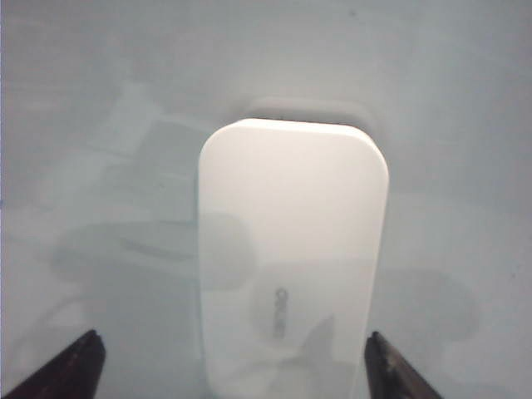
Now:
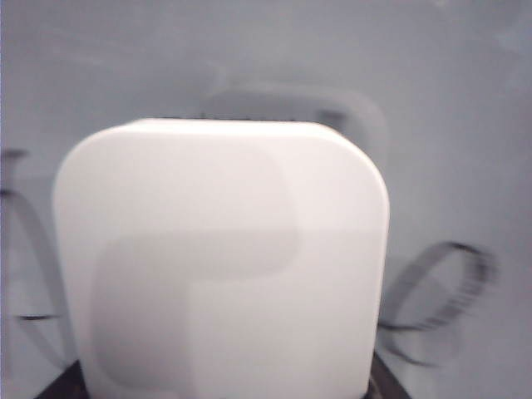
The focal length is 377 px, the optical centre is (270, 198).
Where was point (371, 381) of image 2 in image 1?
on the gripper
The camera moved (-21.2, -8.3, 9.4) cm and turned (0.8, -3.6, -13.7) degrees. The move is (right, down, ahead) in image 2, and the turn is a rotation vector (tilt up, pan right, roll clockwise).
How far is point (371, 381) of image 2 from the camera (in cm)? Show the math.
Match in image 1: it moves with the camera, so can't triangulate
Depth by eye ≈ 9.0 cm
